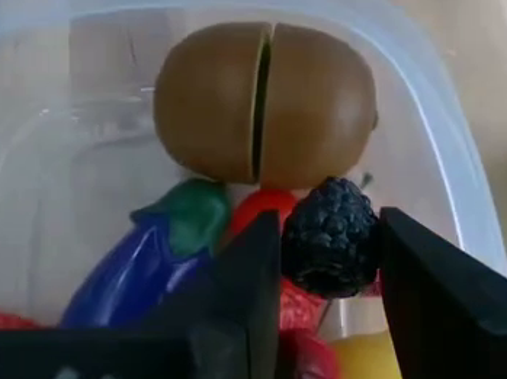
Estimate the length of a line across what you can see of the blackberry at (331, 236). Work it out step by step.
Physical span ≈ 2.6 cm
Opposite edges: (331, 177), (331, 298)
Span in the image = 298 - 177 = 121 px
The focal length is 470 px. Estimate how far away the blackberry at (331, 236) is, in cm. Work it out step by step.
Distance = focal length × physical span / span in the image = 470 × 2.6 / 121 = 10.1 cm
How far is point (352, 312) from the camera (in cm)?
15.9
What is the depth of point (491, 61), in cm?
19.3
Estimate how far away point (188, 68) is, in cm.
13.0
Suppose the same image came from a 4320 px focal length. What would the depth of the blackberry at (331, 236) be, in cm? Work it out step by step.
Distance = focal length × physical span / span in the image = 4320 × 2.6 / 121 = 92.8 cm
